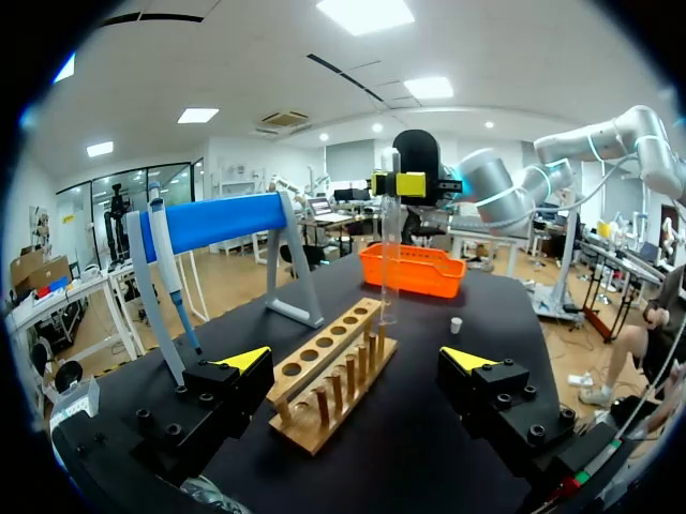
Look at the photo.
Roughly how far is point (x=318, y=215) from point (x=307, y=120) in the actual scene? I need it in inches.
About 109.6 inches, straight-line.
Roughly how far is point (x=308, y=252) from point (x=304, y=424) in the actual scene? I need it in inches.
About 49.7 inches, straight-line.
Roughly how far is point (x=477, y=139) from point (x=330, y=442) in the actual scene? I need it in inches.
About 219.8 inches, straight-line.
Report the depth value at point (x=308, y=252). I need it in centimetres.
142.4 centimetres.
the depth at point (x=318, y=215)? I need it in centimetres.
Maybe 235.9 centimetres.
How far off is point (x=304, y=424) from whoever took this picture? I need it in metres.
That's 0.218 metres.
